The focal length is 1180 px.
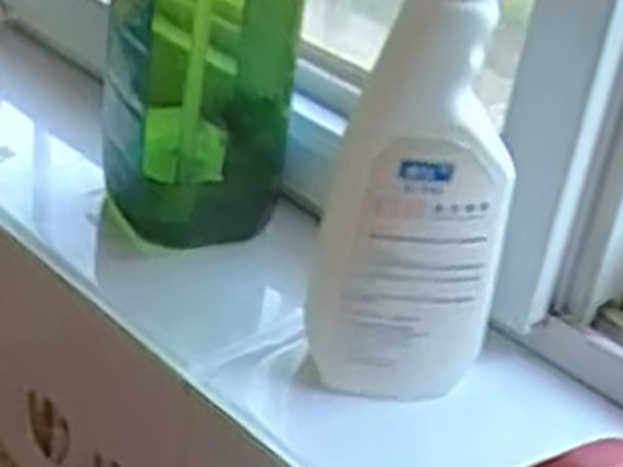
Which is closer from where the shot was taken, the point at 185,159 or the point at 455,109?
the point at 455,109

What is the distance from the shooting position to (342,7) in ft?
2.089

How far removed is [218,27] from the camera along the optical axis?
2.181 ft

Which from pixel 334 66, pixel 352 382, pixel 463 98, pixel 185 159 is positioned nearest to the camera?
pixel 463 98

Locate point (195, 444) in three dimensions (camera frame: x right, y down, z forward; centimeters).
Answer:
(-7.6, 13.9, 77.9)

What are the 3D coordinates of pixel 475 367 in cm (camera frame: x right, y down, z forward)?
(7.3, 6.0, 53.8)

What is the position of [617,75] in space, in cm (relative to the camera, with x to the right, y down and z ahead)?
(12.9, -6.7, 50.7)

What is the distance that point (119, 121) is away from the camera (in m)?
0.613

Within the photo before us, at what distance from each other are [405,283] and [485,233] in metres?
0.038

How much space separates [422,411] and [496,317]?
0.188 feet

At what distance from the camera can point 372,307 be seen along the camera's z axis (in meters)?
0.501

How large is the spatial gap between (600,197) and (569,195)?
0.024 meters

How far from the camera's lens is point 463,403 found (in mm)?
529

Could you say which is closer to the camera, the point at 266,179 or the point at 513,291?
the point at 513,291

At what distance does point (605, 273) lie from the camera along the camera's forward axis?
1.869ft

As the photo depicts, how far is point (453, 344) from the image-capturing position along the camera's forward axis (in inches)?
20.41

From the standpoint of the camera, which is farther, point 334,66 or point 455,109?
point 334,66

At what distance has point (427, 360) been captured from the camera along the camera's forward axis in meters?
0.518

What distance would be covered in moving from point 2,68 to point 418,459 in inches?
16.02

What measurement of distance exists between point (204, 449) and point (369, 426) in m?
0.283

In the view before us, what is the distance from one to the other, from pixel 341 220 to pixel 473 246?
0.182ft

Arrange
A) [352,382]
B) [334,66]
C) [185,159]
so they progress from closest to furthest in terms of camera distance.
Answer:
[352,382] → [185,159] → [334,66]

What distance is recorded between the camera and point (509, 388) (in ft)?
1.748
